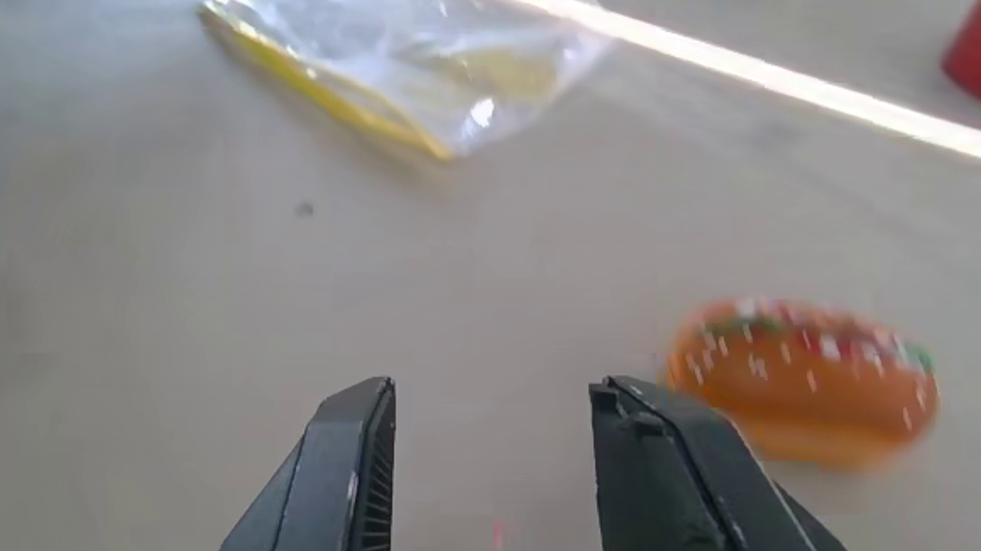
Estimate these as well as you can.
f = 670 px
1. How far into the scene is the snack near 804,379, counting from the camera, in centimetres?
19.4 centimetres
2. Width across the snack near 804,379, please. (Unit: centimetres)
4.9 centimetres
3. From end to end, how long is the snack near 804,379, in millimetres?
80 millimetres
